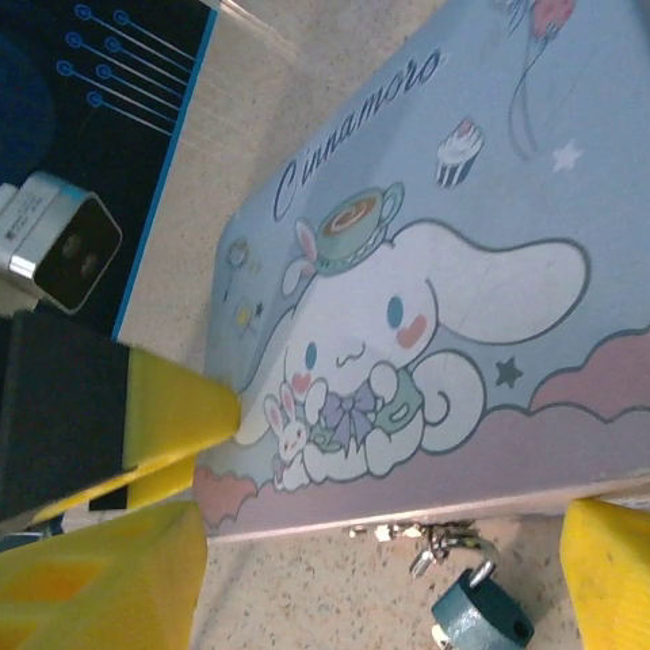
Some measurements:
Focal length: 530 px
| the padlock at [481, 616] left-right offset from the jaws | 2.9 centimeters to the right |
| forward distance from the gripper tips along the gripper's pointing direction to the padlock at [481, 616] | 3.1 centimeters |
| up/down move to align with the padlock at [481, 616] (tool frame) | 6.8 centimeters down |
